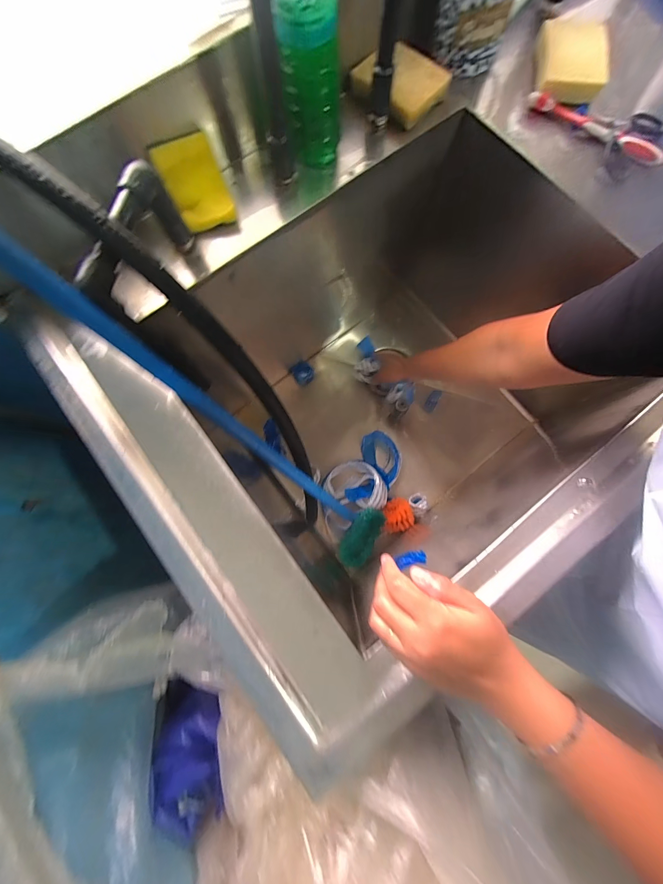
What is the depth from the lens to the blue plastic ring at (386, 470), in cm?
67.5
